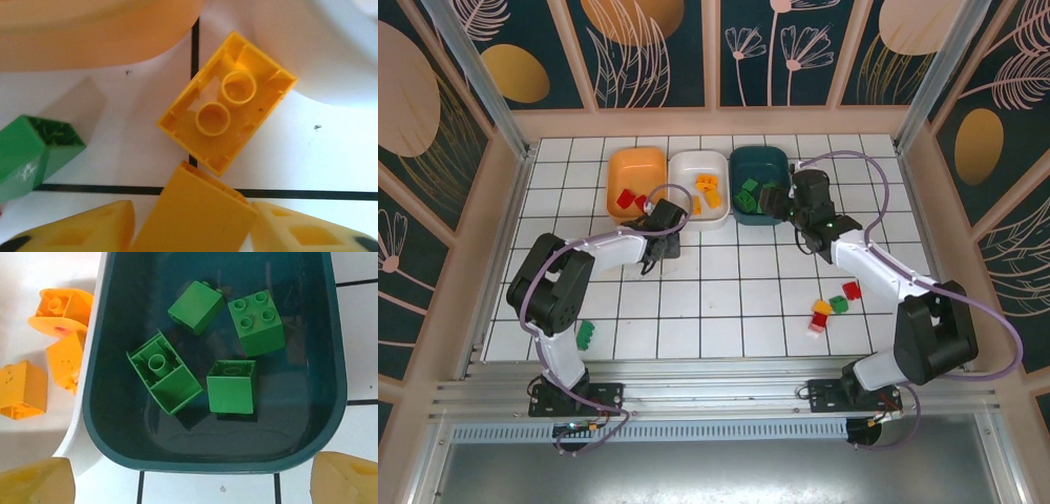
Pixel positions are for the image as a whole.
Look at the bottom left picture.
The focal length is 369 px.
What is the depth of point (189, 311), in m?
0.31
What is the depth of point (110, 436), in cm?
24.1
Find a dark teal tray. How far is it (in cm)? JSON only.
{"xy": [326, 383], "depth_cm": 23.0}
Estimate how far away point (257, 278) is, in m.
0.32
